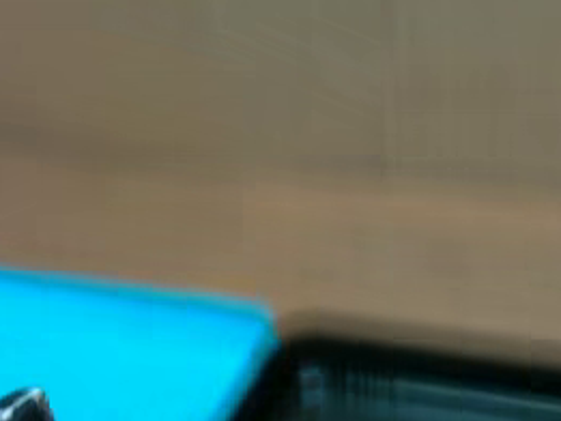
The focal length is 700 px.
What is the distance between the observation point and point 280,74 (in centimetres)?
65.5

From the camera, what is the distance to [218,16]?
25.64 inches

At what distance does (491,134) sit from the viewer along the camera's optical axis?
1.979ft

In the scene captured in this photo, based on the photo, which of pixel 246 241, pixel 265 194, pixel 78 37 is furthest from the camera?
pixel 78 37

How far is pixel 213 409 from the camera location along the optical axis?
0.383m

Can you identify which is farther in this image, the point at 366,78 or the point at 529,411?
the point at 366,78

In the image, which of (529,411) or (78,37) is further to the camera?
(78,37)

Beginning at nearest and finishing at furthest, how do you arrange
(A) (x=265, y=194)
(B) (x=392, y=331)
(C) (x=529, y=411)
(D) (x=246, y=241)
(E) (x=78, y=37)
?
1. (C) (x=529, y=411)
2. (B) (x=392, y=331)
3. (D) (x=246, y=241)
4. (A) (x=265, y=194)
5. (E) (x=78, y=37)

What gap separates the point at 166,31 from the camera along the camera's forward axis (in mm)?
679

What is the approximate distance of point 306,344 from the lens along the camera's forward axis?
0.395 metres

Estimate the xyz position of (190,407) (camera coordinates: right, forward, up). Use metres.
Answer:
(-0.046, 0.387, -0.104)

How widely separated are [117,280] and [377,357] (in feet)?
0.718

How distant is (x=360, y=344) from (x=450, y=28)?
313 millimetres

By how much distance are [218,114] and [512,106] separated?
287mm

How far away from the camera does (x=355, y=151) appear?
0.663m

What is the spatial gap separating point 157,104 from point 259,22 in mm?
147

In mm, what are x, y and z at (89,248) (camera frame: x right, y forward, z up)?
(-143, 564, -28)

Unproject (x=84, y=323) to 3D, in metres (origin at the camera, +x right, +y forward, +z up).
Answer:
(-0.121, 0.470, -0.071)

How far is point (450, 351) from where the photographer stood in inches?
14.56

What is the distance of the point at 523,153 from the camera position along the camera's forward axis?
0.600m

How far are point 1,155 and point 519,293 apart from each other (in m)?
0.548

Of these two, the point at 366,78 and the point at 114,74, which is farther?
the point at 114,74

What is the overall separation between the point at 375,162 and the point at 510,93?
0.478ft
